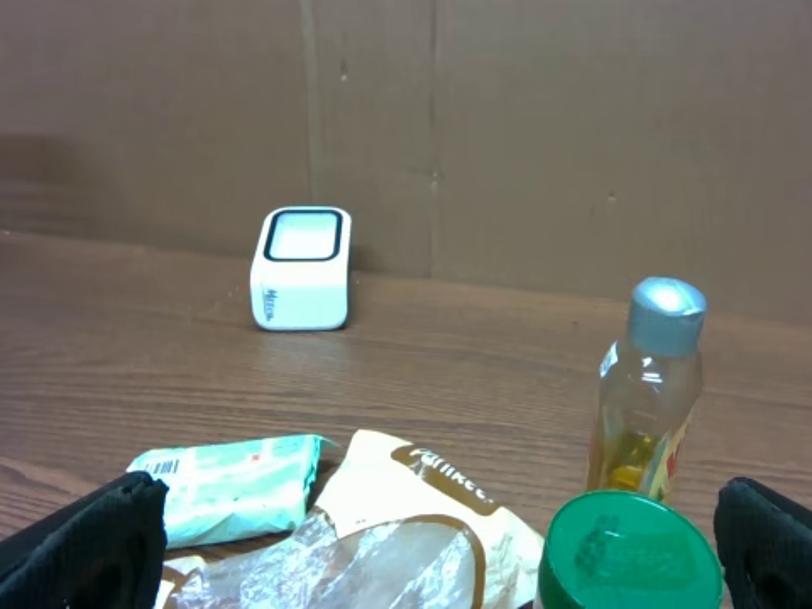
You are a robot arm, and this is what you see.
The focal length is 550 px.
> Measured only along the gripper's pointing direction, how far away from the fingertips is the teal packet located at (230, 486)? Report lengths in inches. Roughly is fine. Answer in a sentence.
The approach-axis offset between the TCP and the teal packet located at (230, 486) is 7 inches.
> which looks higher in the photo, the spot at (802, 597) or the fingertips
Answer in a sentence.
The fingertips are higher in the photo.
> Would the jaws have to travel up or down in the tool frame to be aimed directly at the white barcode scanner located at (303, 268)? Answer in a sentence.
To aim directly at the white barcode scanner located at (303, 268), the end effector must shift, in its own frame, down.
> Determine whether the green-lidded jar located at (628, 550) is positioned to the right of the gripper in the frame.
Yes
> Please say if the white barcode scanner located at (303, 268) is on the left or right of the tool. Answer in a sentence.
From the hand's current position, the white barcode scanner located at (303, 268) is to the left.
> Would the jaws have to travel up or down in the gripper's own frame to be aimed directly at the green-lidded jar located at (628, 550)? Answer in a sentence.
For pointing at the green-lidded jar located at (628, 550), the required vertical shift in the gripper's frame is down.
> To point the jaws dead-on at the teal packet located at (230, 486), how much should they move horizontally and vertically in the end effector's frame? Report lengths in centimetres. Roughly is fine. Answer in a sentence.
The sideways and vertical offset from the gripper's axis to the teal packet located at (230, 486) is 13 centimetres left and 15 centimetres down.
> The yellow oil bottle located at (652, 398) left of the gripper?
No
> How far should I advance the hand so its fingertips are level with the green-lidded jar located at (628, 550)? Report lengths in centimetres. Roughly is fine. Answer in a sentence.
The remaining forward travel before the fingers are even with the green-lidded jar located at (628, 550) is 8 centimetres.
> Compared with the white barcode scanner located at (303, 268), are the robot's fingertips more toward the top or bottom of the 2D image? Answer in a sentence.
The robot's fingertips are closer to the bottom edge than the white barcode scanner located at (303, 268).
